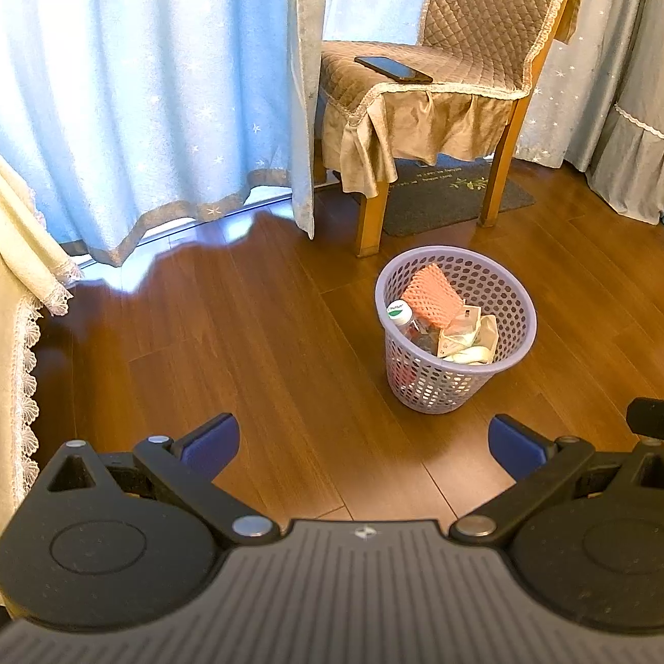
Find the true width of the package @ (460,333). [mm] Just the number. 49
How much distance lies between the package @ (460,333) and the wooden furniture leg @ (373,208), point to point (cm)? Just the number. 32.9
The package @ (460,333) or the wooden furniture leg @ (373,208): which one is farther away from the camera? wooden furniture leg
